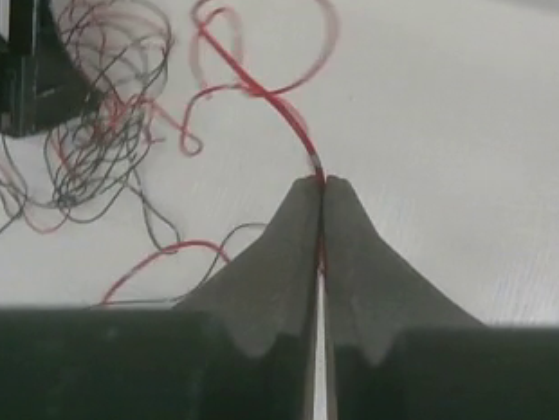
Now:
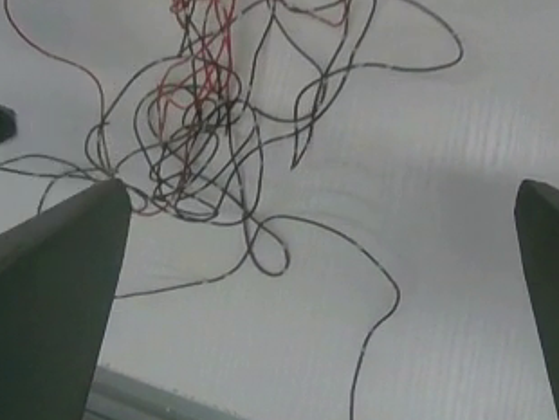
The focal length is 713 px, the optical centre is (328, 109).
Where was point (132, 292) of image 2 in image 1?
hidden
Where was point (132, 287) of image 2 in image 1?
hidden
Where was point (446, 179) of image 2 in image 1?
hidden
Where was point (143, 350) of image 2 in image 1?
hidden
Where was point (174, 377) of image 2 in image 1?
out of view
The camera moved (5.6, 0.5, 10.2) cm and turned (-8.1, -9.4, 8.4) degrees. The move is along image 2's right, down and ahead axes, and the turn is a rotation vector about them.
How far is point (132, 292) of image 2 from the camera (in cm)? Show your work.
Match in image 1: hidden, so can't triangulate
Depth by eye ~ 39.3 cm
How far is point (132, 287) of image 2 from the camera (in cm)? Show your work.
Match in image 1: hidden, so can't triangulate
Depth by eye ~ 39.3 cm
